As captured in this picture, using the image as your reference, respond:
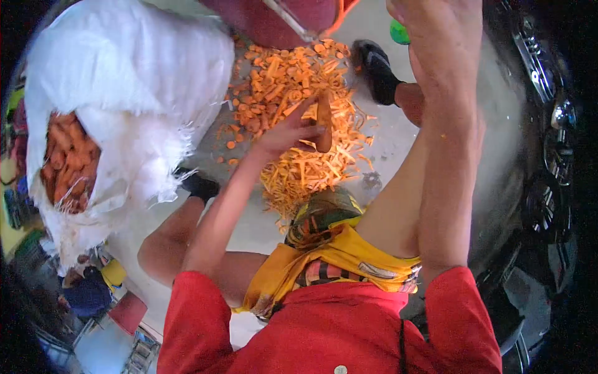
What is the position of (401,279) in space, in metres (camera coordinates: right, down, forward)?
(0.216, 0.180, 0.303)

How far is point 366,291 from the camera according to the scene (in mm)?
302

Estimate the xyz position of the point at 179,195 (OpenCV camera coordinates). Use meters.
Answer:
(-0.538, 0.040, 0.815)

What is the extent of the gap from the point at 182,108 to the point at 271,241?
2.232ft

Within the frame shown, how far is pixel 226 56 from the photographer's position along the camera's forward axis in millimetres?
455

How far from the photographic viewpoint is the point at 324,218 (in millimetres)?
483

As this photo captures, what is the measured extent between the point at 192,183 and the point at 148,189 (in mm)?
538

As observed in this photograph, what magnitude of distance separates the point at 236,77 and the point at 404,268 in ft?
2.517

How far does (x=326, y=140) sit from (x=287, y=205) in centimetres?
45.5

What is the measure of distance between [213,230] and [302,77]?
556 millimetres

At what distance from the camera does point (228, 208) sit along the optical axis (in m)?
0.316

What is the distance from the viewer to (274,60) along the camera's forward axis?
578 mm

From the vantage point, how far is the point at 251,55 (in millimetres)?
574

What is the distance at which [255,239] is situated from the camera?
85.6 cm

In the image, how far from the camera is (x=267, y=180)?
0.748 m

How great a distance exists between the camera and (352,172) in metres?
0.715

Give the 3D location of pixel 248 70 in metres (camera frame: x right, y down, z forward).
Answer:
(-0.159, -0.429, 0.597)
